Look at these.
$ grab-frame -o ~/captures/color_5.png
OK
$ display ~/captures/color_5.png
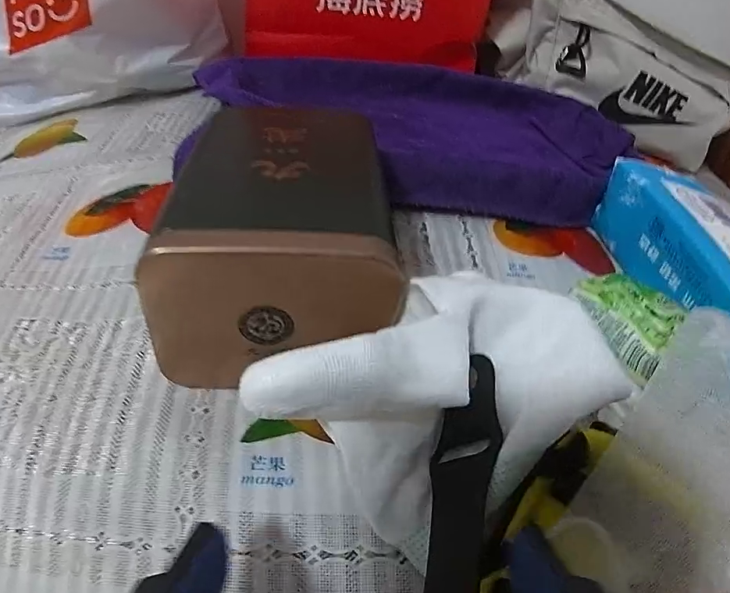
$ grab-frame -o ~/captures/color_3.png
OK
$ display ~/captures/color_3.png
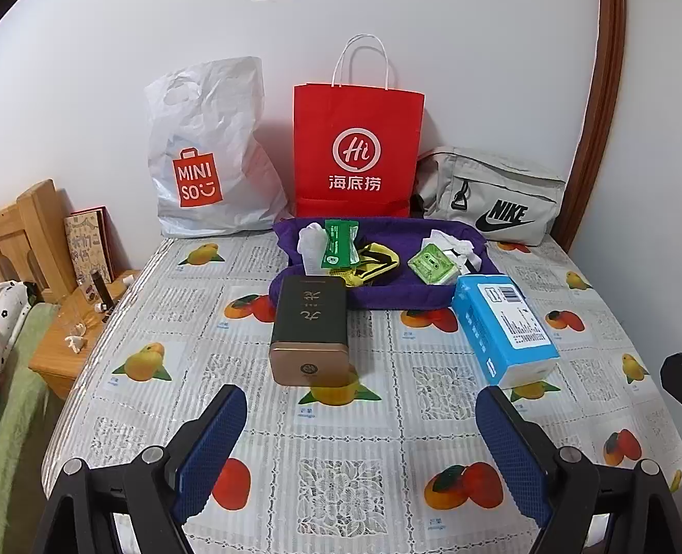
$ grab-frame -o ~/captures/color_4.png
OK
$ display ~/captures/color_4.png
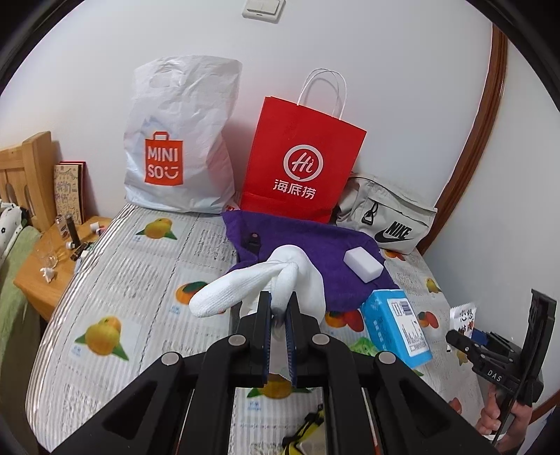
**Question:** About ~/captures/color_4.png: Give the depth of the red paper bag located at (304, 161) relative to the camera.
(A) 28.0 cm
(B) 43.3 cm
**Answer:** B

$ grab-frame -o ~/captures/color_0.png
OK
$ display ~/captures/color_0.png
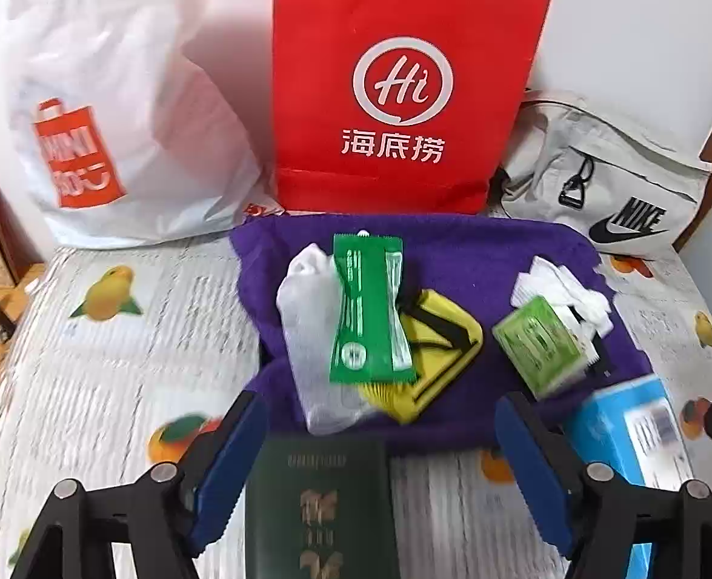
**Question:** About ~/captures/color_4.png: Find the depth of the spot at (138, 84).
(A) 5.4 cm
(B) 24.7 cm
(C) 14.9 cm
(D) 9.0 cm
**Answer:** B

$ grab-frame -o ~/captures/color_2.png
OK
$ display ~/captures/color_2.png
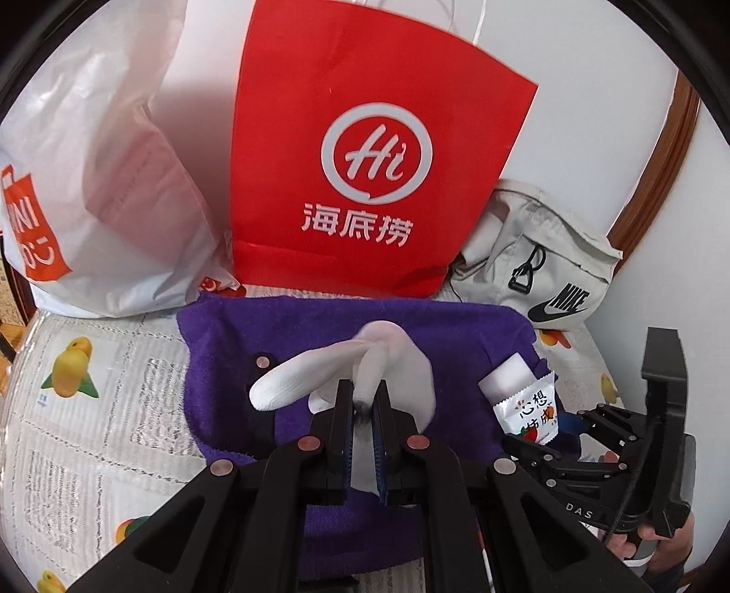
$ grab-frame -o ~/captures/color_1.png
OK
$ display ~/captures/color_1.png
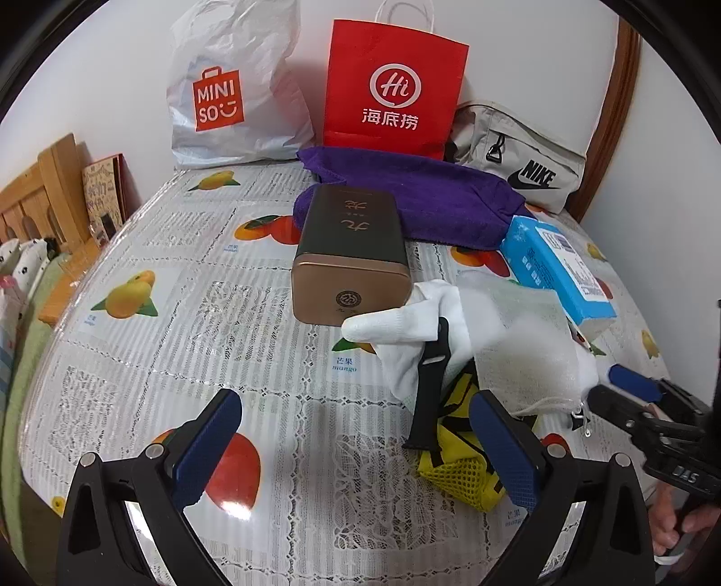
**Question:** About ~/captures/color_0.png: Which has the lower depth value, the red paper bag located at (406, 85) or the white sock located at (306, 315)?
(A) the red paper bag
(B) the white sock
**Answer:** B

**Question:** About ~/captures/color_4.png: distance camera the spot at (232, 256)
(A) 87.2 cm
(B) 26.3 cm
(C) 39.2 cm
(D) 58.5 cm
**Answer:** C

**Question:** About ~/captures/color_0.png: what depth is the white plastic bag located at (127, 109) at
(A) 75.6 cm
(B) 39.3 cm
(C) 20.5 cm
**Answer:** C

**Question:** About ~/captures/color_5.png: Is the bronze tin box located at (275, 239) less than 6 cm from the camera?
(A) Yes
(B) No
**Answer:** B

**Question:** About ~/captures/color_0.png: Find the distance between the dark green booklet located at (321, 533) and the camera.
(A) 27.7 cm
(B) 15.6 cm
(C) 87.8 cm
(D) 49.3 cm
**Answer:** B

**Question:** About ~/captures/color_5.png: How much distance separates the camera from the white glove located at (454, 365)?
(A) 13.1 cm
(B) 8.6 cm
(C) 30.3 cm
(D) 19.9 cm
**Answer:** A

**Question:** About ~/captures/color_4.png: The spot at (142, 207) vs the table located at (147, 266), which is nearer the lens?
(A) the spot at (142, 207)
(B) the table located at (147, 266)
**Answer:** B

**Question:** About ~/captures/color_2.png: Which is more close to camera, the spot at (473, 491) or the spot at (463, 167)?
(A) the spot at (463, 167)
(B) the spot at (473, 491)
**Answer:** B

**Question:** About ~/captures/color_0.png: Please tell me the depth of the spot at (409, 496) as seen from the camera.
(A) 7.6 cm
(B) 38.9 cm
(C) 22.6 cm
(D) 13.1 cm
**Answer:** C

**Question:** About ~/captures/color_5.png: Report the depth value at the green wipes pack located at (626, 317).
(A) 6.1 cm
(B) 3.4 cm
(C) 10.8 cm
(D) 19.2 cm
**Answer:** D

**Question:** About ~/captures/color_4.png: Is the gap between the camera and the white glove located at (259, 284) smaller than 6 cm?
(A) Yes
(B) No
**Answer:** B

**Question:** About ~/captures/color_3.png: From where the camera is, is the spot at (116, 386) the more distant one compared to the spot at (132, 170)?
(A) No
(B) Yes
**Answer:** A

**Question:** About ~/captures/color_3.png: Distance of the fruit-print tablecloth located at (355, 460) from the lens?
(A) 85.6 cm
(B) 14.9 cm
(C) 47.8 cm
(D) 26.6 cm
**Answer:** D

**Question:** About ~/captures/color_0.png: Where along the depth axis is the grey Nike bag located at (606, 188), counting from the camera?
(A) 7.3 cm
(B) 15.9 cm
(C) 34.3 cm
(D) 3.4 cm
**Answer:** C

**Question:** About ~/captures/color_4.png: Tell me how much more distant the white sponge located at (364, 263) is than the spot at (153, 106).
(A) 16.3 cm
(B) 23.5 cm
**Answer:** A

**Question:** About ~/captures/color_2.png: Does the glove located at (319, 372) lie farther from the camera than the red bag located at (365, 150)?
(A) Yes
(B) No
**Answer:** B

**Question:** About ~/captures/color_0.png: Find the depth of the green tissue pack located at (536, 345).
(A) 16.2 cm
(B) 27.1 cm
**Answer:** B

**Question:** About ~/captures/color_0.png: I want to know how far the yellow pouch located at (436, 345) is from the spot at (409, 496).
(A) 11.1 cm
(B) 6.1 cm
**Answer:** A

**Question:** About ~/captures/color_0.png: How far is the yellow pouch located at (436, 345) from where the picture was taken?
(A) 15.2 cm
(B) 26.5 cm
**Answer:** B

